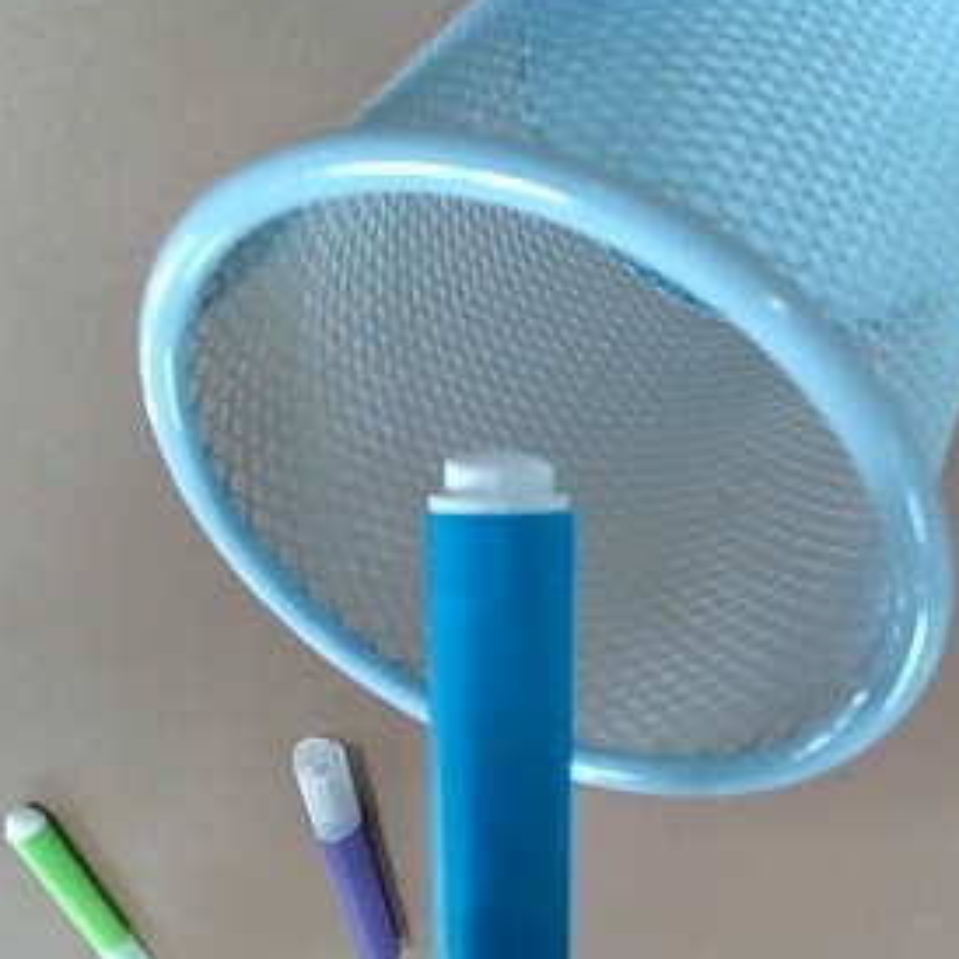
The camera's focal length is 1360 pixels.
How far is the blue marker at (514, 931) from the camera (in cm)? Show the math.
True size ≈ 1.4 cm
Edges: (435, 931), (568, 931)
Size in pixels = 568 - 435 = 133 px
Distance from the camera = focal length * true size / size in pixels = 1360 * 1.4 / 133 = 14.3 cm
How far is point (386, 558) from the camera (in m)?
0.179
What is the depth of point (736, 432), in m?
0.196
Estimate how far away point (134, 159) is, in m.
0.262
